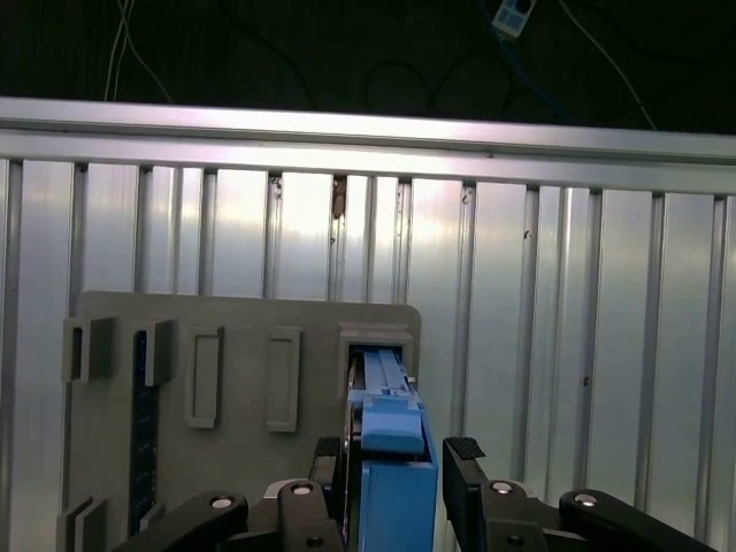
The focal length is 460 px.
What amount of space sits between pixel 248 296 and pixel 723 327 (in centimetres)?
30.0

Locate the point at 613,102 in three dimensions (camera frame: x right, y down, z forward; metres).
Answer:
(0.621, -0.446, 1.131)

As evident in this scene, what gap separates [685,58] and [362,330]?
52.32 inches

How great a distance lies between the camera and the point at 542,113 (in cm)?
112.8

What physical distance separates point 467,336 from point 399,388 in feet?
0.416

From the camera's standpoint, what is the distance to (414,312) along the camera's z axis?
27.6cm

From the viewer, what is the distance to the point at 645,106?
44.60 inches

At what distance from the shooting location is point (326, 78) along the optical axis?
44.19 inches

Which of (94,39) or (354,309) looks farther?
(94,39)

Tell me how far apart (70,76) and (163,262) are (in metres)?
1.150

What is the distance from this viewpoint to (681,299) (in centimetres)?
28.6

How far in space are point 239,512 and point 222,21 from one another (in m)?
1.274

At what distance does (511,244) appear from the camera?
0.284 metres

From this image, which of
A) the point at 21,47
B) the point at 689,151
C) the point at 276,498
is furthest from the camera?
the point at 21,47

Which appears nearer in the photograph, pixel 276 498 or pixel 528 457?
pixel 276 498

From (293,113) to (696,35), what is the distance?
4.342 feet

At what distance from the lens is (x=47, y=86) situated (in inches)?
44.11

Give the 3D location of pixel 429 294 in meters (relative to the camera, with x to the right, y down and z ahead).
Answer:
(0.040, 0.009, 0.283)

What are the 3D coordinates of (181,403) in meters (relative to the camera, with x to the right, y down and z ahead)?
(-0.110, 0.073, 0.272)

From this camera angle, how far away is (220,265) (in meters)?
0.281

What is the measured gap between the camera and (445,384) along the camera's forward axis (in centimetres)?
28.3

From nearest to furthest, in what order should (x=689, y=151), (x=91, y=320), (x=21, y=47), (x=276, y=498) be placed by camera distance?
(x=276, y=498) < (x=91, y=320) < (x=689, y=151) < (x=21, y=47)
